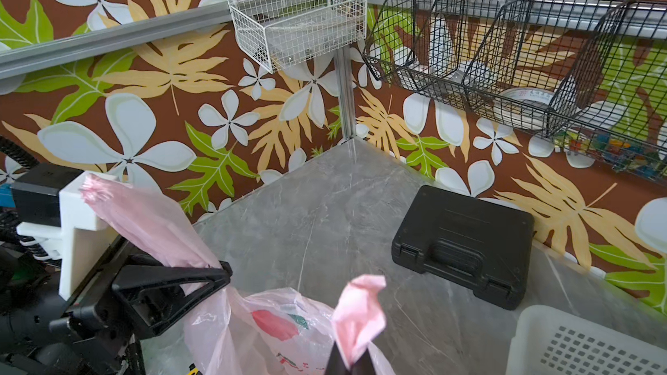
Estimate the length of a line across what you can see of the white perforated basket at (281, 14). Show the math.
Physical size ≈ 29.9 cm
Opposite edges: (235, 38), (366, 11)
Size in pixels = √((366 − 235)² + (38 − 11)²) = 134 px
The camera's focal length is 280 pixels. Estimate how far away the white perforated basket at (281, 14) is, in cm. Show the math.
Distance from the camera = focal length × physical size ÷ size in pixels = 280 × 29.9 ÷ 134 = 62.5 cm
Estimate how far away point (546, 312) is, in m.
0.375
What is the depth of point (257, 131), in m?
0.778
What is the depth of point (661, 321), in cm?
45.3
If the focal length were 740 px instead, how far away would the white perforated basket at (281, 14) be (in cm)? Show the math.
Distance from the camera = focal length × physical size ÷ size in pixels = 740 × 29.9 ÷ 134 = 165.1 cm
